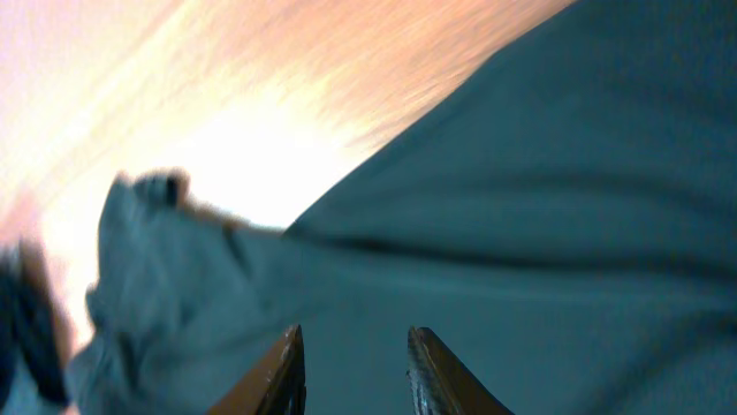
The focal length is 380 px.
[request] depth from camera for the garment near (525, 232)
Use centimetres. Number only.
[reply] 19.5
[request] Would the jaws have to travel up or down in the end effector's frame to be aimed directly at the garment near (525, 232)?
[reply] down
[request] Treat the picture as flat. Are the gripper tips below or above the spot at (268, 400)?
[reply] above
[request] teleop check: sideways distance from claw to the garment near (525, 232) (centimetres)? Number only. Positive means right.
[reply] 8.4
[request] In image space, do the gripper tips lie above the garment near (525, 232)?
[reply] no
